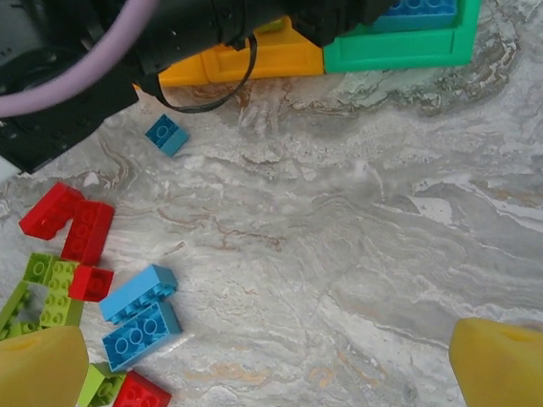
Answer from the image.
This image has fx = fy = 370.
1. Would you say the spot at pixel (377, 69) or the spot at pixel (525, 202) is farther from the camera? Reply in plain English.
The spot at pixel (377, 69), I'd say.
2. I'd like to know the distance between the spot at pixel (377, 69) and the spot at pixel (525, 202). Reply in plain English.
About 16.2 centimeters, straight-line.
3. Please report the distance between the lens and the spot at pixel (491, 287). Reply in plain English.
27.5 centimeters, roughly.
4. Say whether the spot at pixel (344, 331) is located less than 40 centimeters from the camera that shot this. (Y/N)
Y
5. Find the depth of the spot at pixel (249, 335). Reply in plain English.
Close to 31.7 centimeters.
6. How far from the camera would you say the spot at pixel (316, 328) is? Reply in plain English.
Around 30.3 centimeters.
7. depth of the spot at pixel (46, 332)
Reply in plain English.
Depth: 8.5 centimeters.
